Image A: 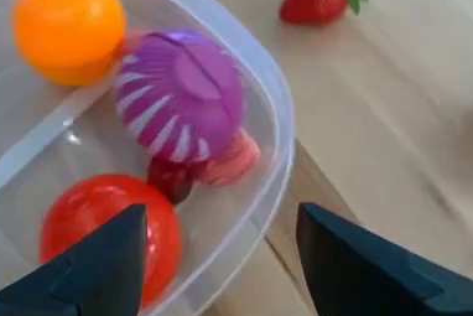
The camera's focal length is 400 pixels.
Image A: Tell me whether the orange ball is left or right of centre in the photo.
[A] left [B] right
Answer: A
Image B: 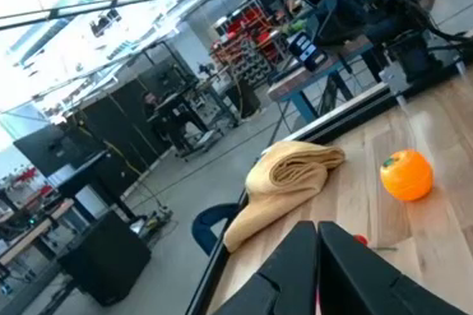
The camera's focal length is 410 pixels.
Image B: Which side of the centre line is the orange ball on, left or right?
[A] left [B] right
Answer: B
